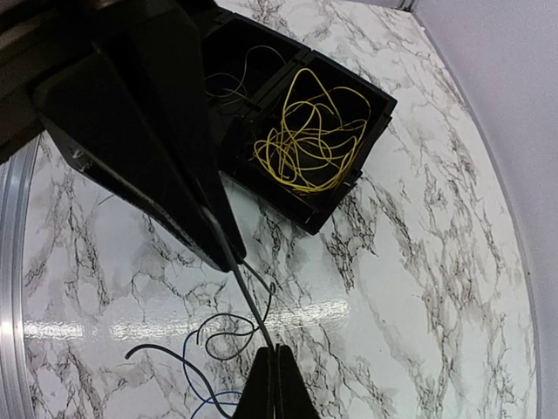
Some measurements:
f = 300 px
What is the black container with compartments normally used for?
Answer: Holding and sorting small items
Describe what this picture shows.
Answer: A black gripper is over a white marble-patterned surface with loose dark and blue wires on it, near a black compartment container that has a tangle of yellow wire inside.
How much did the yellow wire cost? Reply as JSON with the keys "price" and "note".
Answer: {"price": null, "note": "The photo can't show what the wire cost."}
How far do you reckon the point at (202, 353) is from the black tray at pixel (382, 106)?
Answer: 0.336 metres.
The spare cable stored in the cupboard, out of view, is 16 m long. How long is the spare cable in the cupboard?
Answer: The spare cable in the cupboard is 16 m long.
